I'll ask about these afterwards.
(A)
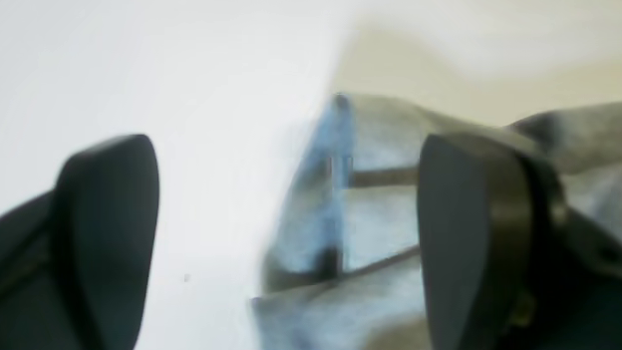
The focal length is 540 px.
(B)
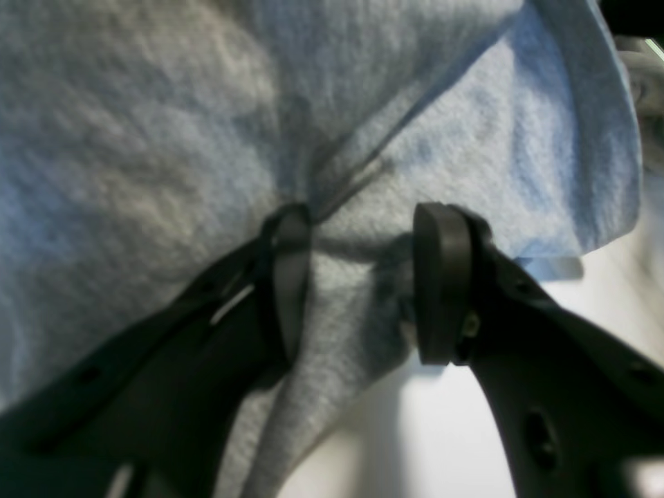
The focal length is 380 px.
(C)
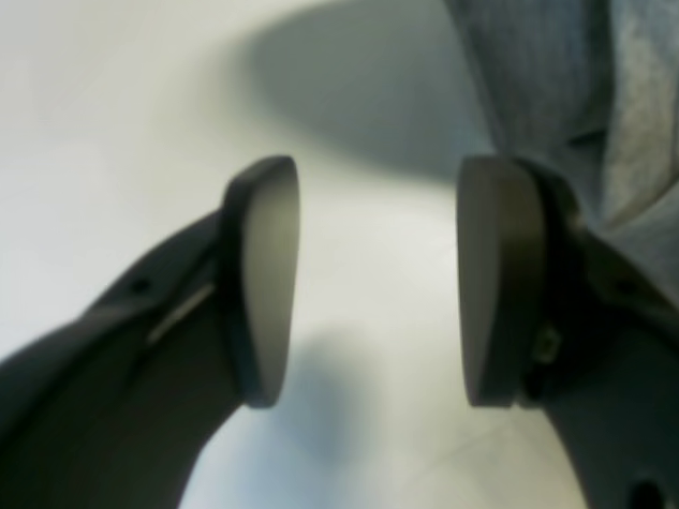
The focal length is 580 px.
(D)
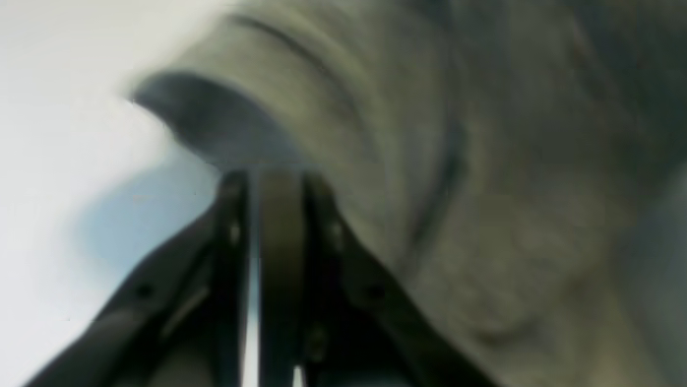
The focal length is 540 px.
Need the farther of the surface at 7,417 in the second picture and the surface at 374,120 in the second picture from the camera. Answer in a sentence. The surface at 374,120 in the second picture is further.
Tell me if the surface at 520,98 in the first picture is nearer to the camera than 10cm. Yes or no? No.
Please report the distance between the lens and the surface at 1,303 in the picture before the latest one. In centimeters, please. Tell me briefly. Maybe 15cm.
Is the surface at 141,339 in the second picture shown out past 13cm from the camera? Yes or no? No.
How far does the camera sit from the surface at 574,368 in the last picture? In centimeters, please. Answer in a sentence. The depth is 20cm.
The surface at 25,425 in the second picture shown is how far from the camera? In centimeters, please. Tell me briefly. Around 5cm.
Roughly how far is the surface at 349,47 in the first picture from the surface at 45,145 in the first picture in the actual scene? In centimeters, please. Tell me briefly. Approximately 14cm.
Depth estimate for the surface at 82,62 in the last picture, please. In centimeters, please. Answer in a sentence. The depth is 22cm.
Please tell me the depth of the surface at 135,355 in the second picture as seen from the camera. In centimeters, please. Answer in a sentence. Its depth is about 6cm.
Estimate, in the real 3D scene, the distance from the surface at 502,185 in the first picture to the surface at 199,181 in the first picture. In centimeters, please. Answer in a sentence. The distance is about 15cm.
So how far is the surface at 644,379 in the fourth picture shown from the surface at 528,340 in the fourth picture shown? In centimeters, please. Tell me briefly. Just about 5cm.
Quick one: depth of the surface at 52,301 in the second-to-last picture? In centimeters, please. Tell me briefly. Depth: 15cm.
